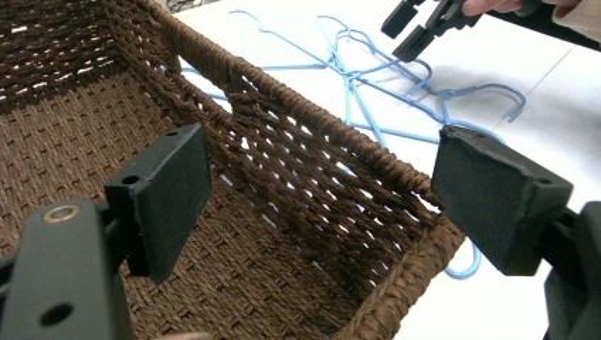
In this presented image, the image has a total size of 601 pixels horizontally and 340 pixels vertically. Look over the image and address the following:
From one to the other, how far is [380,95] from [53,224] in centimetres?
33.9

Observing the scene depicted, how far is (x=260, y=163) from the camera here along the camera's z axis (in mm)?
204

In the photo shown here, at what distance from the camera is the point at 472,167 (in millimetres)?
85

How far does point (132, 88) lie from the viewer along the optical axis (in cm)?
32.8

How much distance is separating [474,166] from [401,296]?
42mm

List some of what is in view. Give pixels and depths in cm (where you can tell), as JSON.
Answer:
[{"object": "hangers", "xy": [367, 78]}, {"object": "woven wall", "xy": [319, 163], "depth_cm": 16.0}]

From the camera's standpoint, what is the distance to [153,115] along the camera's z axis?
0.303m

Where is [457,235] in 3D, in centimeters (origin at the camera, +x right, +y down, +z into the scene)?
(5.2, 2.2, 10.0)

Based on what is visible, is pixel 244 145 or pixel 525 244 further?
pixel 244 145

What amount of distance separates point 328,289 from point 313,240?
0.034m

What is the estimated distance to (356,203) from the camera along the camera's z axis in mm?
152

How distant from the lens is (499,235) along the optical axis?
0.075 metres

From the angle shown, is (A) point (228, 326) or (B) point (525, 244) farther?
(A) point (228, 326)

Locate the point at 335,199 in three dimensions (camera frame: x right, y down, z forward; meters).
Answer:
(0.019, 0.016, 0.163)

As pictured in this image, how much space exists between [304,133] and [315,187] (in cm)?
3.1

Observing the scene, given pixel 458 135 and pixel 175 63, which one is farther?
pixel 175 63

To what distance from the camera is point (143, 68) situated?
0.293m

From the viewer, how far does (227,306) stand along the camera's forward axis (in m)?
0.192
